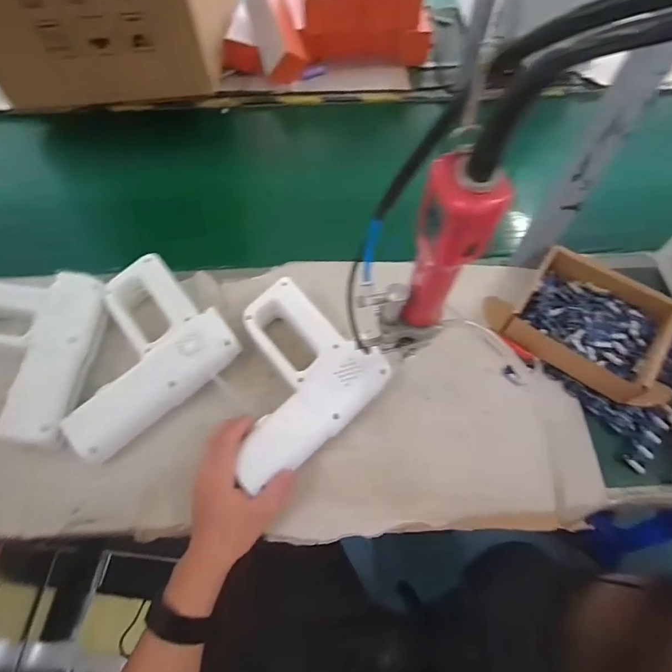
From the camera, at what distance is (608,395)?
513 millimetres

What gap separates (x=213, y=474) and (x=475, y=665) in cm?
52.3

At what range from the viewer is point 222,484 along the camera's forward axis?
0.432 metres

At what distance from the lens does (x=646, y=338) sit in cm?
53.3

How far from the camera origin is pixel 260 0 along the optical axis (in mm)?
799

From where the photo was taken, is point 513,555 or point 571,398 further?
point 513,555

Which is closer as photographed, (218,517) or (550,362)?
(218,517)

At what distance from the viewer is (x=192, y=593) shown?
0.400m

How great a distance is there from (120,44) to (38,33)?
0.378 ft

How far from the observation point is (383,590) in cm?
65.6

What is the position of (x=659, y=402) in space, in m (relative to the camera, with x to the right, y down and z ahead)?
(0.382, 0.078, 0.510)

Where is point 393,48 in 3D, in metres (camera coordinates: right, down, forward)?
(0.115, -0.583, 0.858)

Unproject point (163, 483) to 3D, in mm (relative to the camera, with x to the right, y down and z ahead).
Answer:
(-194, 165, 478)

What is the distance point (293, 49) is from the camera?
79.1cm

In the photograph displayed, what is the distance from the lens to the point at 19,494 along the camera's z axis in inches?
19.04

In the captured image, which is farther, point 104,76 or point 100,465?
point 104,76

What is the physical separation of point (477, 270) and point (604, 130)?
211 millimetres

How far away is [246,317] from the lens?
0.519m

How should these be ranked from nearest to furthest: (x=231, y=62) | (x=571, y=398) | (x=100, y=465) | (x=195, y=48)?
(x=100, y=465), (x=571, y=398), (x=195, y=48), (x=231, y=62)

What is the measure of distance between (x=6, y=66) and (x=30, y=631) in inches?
41.17

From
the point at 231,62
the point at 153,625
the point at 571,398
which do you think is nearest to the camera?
the point at 153,625

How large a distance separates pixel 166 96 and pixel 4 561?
0.884m

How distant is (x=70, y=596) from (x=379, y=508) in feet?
3.040
